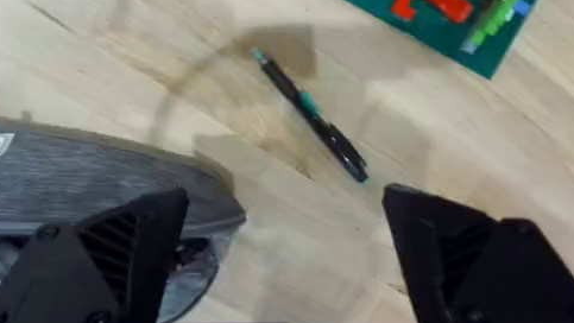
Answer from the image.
Input: Using depth, how far is the spot at pixel (x=125, y=187) from the spot at pixel (x=377, y=158)?
Output: 20.2 cm
Input: Let me check the distance from the spot at pixel (x=208, y=242) to the spot at pixel (x=573, y=203).
Output: 33.0 cm
Input: Is the spot at pixel (x=208, y=242) in excess of 51 cm from the lens? Reply YES or NO.
Output: NO
Input: If I'm looking through this camera, how far away is the spot at pixel (x=464, y=99)?
Output: 36.5 cm
Input: Can you tell me whether the spot at pixel (x=573, y=203) or the spot at pixel (x=125, y=187) is closer to the camera?
Output: the spot at pixel (x=125, y=187)
Input: please estimate depth for the spot at pixel (x=142, y=24)
Output: 32.4 cm
Input: What's the spatial distance between the spot at pixel (x=96, y=109) and the spot at pixel (x=464, y=99)?
Output: 29.6 cm
